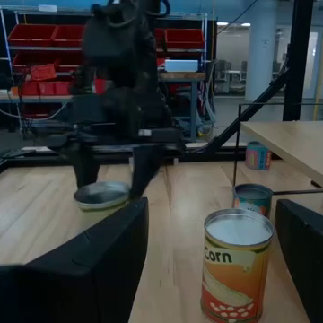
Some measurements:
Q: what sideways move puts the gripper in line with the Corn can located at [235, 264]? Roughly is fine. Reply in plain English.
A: 0.03 m right.
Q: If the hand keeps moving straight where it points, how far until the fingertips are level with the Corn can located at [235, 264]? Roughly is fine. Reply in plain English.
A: Roughly 0.12 m.
